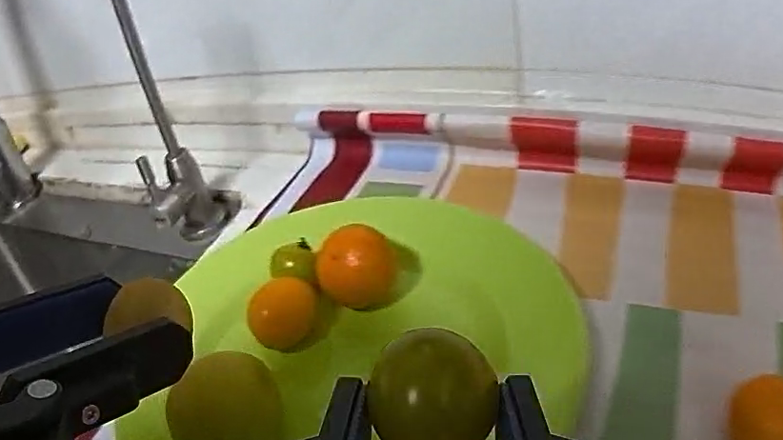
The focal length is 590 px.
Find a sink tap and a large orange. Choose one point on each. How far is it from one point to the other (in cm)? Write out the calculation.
Sink tap: pixel (188, 205), depth ≈ 39.5 cm
Large orange: pixel (357, 261), depth ≈ 27.7 cm
Offset across the image ≈ 14.3 cm
Depth offset = 39.5 - 27.7 = 11.8 cm
Distance = √(offset across the image² + depth offset²) = √(14.3² + 11.8²) = 18.5 cm
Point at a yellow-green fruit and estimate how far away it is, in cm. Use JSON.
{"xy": [225, 403], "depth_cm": 20.7}
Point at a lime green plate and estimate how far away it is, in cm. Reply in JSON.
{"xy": [473, 273], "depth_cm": 29.5}
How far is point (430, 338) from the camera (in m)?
0.118
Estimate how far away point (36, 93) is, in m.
0.538
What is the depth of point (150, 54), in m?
0.453
